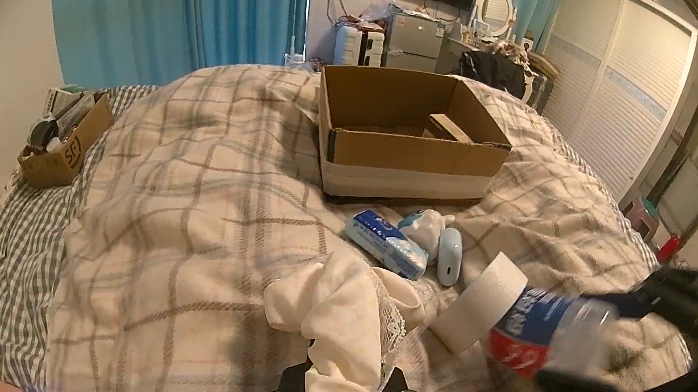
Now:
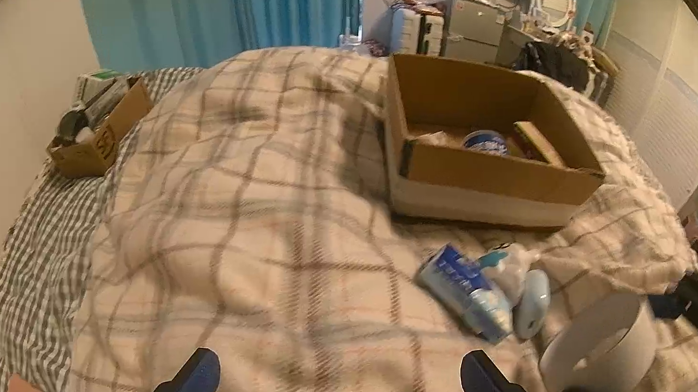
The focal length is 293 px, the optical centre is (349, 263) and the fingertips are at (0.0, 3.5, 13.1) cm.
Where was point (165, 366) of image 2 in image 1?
[143, 294]
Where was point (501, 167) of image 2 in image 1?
[411, 145]
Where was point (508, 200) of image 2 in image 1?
[423, 175]
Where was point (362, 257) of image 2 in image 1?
[296, 215]
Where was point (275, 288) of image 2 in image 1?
[230, 235]
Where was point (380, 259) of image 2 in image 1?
[310, 217]
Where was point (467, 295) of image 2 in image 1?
[382, 241]
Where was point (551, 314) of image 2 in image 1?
[468, 264]
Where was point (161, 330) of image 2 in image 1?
[139, 274]
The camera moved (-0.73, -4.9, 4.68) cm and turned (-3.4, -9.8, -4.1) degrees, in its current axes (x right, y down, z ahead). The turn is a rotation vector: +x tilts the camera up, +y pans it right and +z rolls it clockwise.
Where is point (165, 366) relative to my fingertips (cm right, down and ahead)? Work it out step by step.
Same point in image 1: (143, 294)
Lens distortion: too large to triangulate
Depth ≈ 12.2 cm
Right of the camera ≈ -9.4 cm
Down from the camera ≈ 5.3 cm
From the fingertips = (right, down, depth) - fingertips = (-9.4, 5.3, 12.2) - (0.0, 3.5, 13.1) = (-9.4, 1.8, -0.9) cm
Between the fingers? no
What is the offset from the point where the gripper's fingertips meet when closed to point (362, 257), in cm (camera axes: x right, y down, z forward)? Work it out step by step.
Same point in image 1: (296, 215)
Lens distortion: small
Without the rotation = (296, 215) rotated by (3.4, 9.8, 4.1) degrees = (350, 196)
Shift in y = 196 - 257 = -61 px
Pixels from centre = 196 - 263 = -67 px
Depth = (focal length * move down - pixels from centre * move ahead) / shift = (293 * (-4.9) - (-67) * 4.68) / (-61) = (-1435.7 - (-313.56)) / (-61) = -1122.14 / (-61) = 18.4 cm
Right of the camera = (x - centre x) * depth / focal length = (362 - 349) * 18.4 / 293 = 0.8 cm
Down from the camera = (y - centre y) * depth / focal length = (257 - 263) * 18.4 / 293 = -0.4 cm
From the fingertips = (right, down, depth) - fingertips = (0.8, -0.4, 18.4) - (0.0, 3.5, 13.1) = (0.8, -3.9, 5.3) cm
Between the fingers? no
